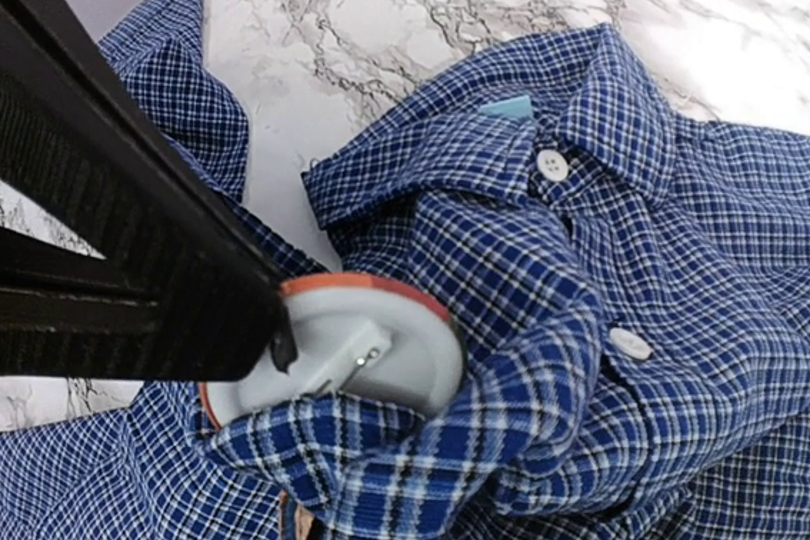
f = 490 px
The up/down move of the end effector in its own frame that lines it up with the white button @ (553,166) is 44mm up.
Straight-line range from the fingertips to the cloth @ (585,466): 47mm.
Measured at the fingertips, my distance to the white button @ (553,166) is 123mm.
